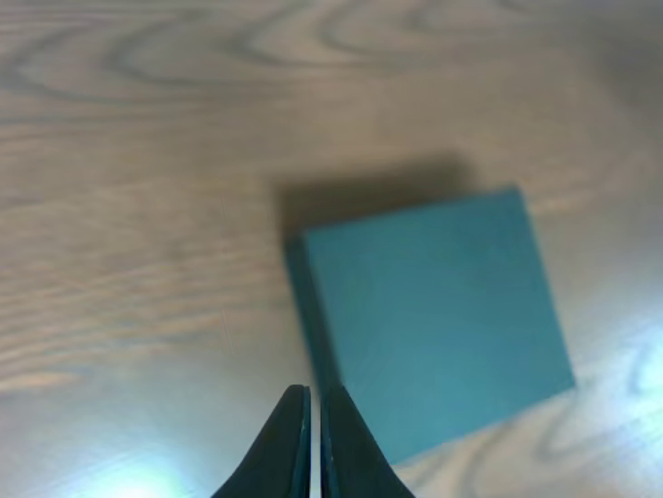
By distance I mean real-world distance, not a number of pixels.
How distant is point column 315, row 393 from point column 377, row 107?
28.5 centimeters
How far would I have to move to get from point column 202, row 356 to point column 202, row 353 in a straight line?
0.2 centimeters
Report the depth value at point column 202, row 353.
37.1 centimeters
From the camera, how far is point column 315, row 393?
39.5 centimeters
